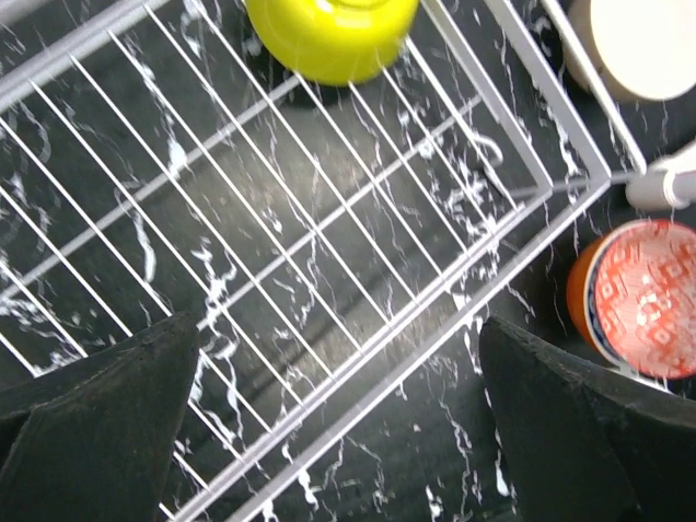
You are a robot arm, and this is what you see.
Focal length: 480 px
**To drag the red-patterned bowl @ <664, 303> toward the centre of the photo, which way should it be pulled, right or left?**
left

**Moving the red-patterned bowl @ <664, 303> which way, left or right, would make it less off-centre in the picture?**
left

